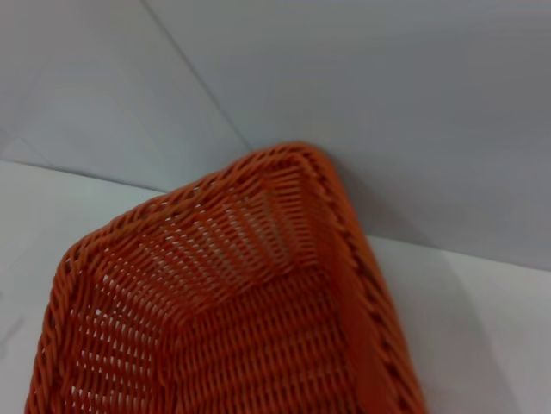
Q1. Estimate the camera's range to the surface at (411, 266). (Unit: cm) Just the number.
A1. 37.8

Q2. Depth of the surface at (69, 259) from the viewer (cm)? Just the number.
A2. 39.0

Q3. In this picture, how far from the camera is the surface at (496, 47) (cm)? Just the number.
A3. 19.8

